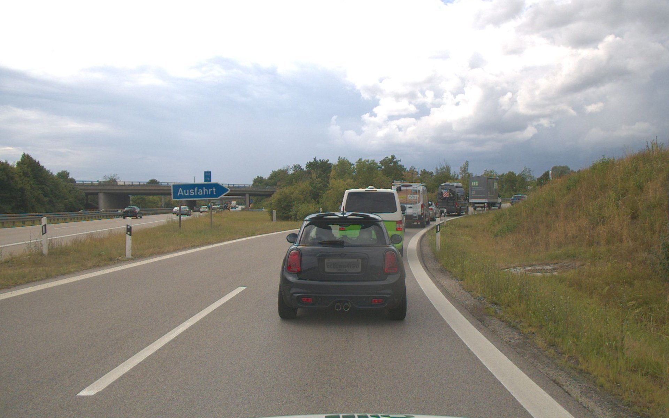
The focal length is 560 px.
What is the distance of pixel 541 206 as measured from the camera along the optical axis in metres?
25.8

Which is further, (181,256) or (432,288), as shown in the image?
(181,256)

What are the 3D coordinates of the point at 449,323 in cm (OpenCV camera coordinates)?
(145, 149, 746)

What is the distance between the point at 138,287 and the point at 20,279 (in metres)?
2.46

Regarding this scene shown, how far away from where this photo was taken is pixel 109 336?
260 inches

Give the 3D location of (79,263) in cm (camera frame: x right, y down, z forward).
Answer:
(-639, 136, 1378)

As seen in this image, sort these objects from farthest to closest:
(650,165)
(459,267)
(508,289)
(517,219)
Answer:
(517,219)
(650,165)
(459,267)
(508,289)

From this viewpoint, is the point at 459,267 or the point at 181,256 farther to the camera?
the point at 181,256

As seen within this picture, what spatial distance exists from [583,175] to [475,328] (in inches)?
793

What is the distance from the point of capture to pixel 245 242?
21.8 m

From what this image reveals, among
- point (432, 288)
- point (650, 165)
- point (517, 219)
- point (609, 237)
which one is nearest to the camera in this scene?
point (432, 288)

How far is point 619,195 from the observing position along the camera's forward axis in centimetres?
1722

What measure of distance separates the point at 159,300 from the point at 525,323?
18.5ft

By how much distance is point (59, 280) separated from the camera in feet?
36.4

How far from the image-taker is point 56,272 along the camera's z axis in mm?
12016

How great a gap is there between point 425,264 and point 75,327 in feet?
31.4

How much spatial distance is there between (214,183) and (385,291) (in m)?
28.4

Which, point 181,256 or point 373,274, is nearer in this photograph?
point 373,274

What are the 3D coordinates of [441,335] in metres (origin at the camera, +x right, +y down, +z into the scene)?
(1.24, 1.51, 6.86)

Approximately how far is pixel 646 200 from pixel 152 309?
13.2m

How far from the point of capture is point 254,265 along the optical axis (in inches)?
552

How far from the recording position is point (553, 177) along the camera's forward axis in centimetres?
3128

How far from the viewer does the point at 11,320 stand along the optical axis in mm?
7376
